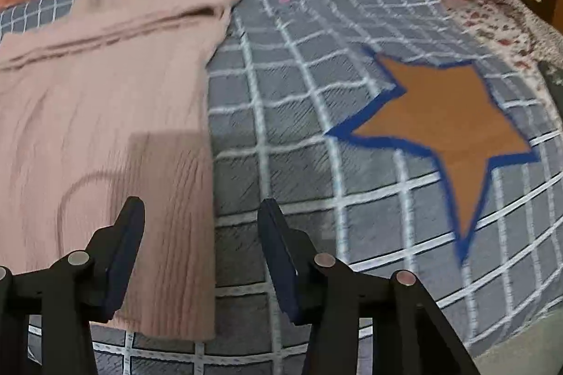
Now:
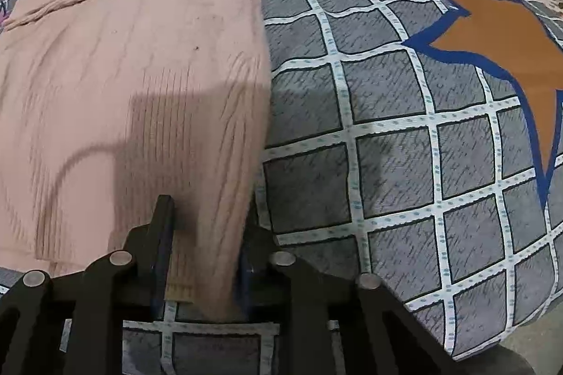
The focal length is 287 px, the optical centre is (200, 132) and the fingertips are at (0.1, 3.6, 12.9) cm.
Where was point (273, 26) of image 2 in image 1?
[216, 116]
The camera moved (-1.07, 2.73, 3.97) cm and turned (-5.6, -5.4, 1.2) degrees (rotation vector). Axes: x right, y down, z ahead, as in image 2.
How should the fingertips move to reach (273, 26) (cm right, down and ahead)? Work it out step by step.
Same point in image 1: (216, 116)
Lens distortion: too large to triangulate
Depth ≈ 14.1 cm
Right of the camera ≈ 3.9 cm
Down from the camera ≈ -5.6 cm
From the fingertips = (right, down, depth) - fingertips = (3.9, -5.6, 14.1) - (0.1, 3.6, 12.9) = (3.8, -9.2, 1.2) cm
Between the fingers? no
